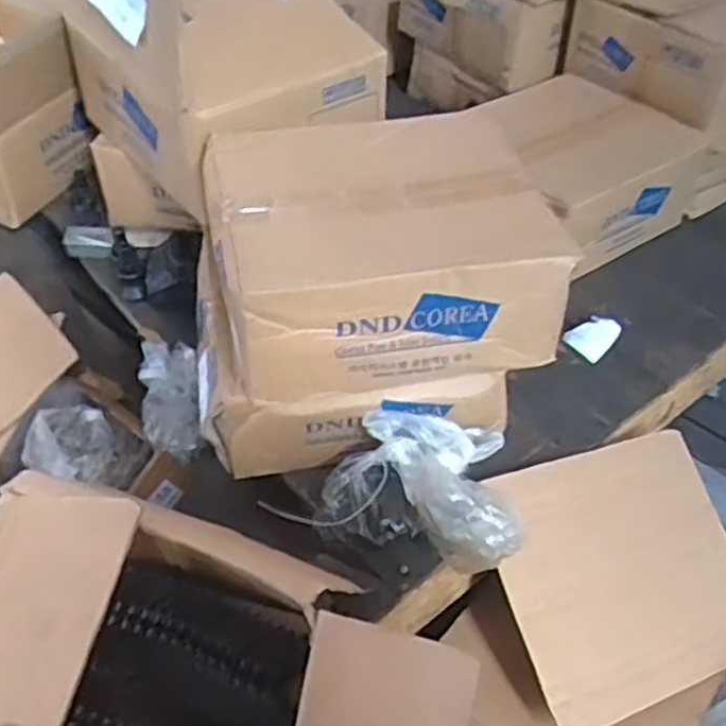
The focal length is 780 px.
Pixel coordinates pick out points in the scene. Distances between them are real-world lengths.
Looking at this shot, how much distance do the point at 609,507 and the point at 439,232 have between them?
1.227 ft

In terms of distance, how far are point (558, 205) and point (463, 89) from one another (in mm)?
492

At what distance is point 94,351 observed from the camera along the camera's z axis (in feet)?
3.738

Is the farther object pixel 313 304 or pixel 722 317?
pixel 722 317

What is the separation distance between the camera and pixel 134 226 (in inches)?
44.14

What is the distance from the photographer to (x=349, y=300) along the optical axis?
0.684 metres

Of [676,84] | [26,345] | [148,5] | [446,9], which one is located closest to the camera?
[148,5]

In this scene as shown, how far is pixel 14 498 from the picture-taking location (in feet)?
2.293

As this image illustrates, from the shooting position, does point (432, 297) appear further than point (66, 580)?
Yes

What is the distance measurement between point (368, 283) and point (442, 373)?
0.452 ft

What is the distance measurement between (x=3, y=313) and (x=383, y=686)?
746mm

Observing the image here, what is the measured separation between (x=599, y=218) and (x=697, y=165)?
0.263m

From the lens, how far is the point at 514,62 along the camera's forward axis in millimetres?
1286

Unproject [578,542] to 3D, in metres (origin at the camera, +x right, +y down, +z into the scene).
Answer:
(0.232, 0.193, 0.824)

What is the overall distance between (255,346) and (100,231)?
1.646 ft

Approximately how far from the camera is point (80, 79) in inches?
41.56

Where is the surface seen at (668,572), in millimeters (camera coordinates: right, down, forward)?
(342, 235, 852)

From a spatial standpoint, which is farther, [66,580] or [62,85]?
[62,85]

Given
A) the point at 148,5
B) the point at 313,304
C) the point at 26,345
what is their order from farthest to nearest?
the point at 26,345
the point at 148,5
the point at 313,304

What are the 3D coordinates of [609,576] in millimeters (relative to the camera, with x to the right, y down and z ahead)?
(267, 231, 825)

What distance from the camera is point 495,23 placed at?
4.188 ft

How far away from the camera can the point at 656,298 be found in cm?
107.6

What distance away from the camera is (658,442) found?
90.7 centimetres
